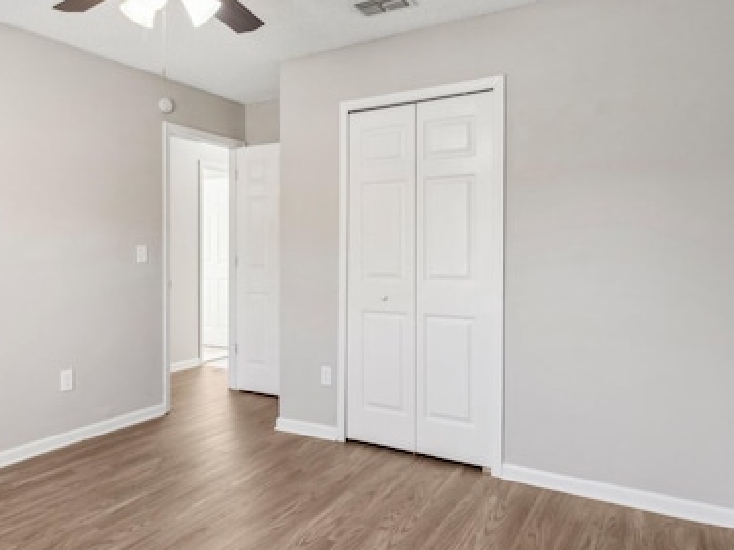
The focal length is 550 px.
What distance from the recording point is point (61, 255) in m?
3.39

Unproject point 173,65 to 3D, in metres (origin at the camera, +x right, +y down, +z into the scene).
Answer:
(-1.41, -1.52, 3.81)

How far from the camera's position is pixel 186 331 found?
5699 millimetres

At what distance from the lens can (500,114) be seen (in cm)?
310

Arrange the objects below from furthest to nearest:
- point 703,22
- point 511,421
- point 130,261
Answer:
1. point 130,261
2. point 511,421
3. point 703,22

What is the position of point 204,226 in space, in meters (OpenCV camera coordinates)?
(-1.99, -0.60, 6.49)

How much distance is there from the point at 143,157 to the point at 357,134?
1.63 metres

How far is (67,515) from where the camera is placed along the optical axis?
8.27 feet

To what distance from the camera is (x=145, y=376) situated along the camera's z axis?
13.0 ft

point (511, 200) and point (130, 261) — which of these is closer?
point (511, 200)

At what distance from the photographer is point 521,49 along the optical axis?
305cm

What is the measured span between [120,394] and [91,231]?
117cm

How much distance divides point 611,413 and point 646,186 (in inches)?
44.6

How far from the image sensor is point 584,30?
2900 mm

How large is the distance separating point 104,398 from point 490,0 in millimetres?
3468

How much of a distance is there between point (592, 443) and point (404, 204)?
165cm

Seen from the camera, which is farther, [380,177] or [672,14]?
[380,177]

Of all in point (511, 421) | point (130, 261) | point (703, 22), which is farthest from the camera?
point (130, 261)

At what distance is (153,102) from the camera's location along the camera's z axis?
3.98 meters

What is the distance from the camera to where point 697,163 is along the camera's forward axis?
267 centimetres

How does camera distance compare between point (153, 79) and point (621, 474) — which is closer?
point (621, 474)

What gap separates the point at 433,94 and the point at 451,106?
0.42 feet

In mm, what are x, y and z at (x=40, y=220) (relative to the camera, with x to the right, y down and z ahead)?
(-2053, -344, 3251)
